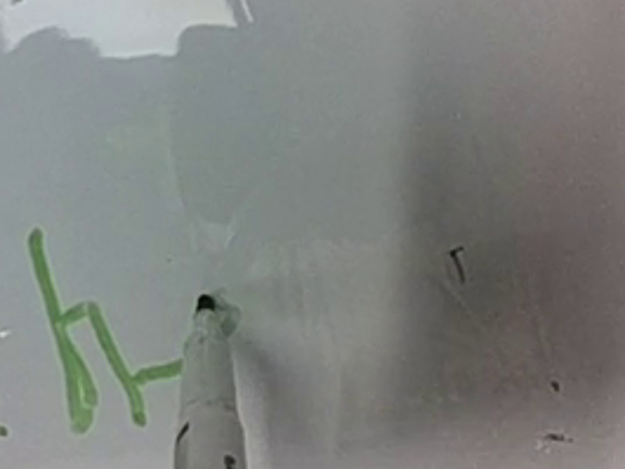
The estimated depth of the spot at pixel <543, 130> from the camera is 13.2 cm.
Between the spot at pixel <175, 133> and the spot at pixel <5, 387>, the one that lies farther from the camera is the spot at pixel <5, 387>.
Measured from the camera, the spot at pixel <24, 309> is 14.9 cm away.
